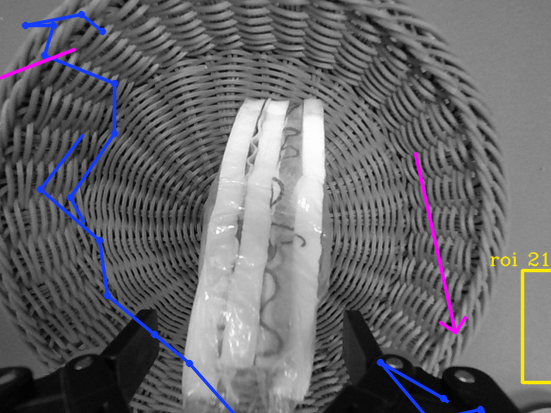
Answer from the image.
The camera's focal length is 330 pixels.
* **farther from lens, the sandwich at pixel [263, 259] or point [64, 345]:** point [64, 345]
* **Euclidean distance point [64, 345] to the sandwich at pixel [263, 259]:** 161 mm
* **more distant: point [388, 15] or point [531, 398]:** point [531, 398]
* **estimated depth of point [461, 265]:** 193 mm
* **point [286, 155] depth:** 163 mm
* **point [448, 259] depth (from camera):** 201 mm
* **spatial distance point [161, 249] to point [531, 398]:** 310 mm
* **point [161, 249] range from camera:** 231 mm
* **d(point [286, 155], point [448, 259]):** 120 mm
